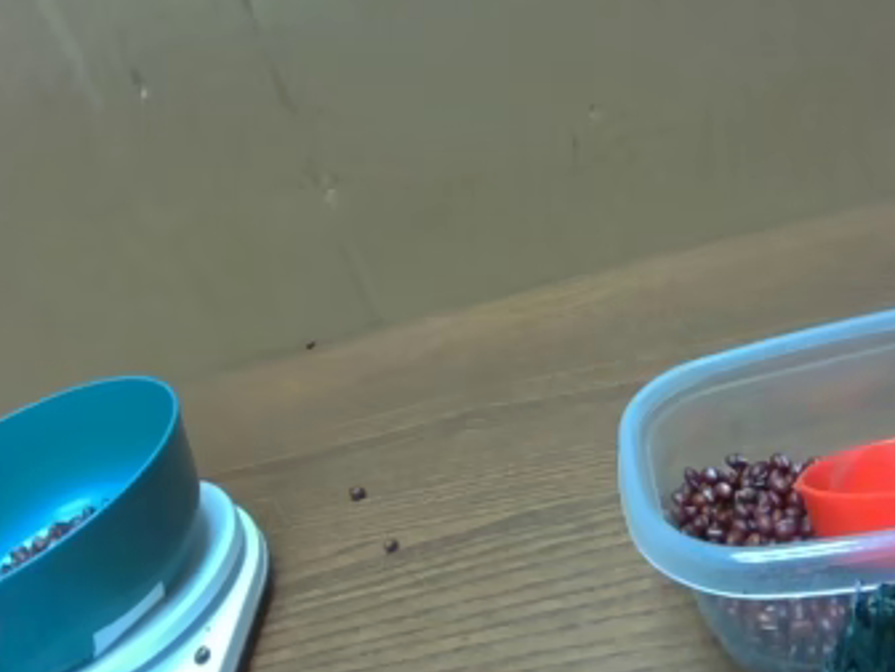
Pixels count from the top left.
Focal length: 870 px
the blue bowl near (x=89, y=449) horizontal side vs hand	Left.
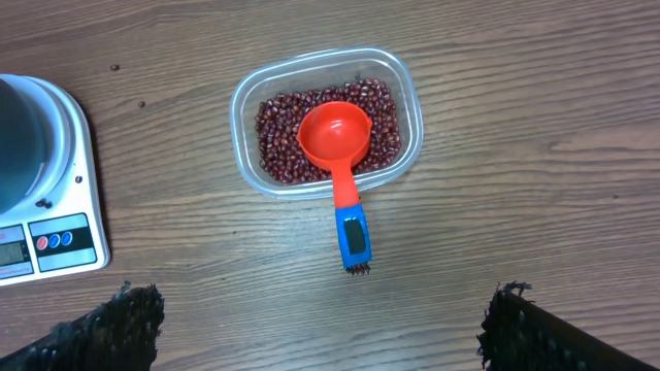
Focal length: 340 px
the white scale near (x=54, y=243) horizontal side vs hand	Left.
